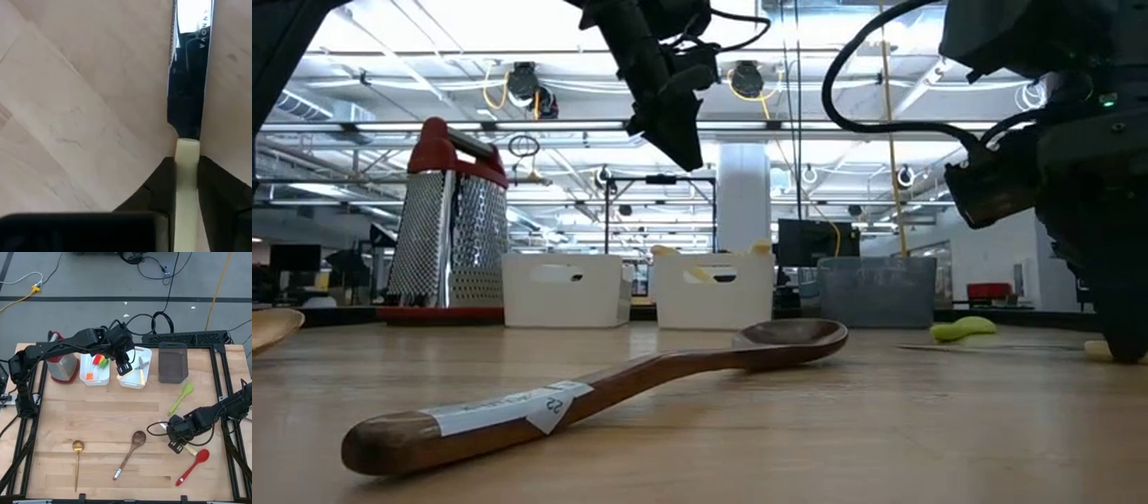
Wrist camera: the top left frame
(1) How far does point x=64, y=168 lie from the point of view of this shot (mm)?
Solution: 111
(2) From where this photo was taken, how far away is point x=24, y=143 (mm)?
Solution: 113
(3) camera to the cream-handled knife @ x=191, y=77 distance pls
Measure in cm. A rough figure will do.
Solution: 8
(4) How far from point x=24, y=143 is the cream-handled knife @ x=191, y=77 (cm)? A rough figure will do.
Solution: 8
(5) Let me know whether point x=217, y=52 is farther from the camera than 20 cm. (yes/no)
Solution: no
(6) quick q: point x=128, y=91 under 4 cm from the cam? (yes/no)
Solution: no
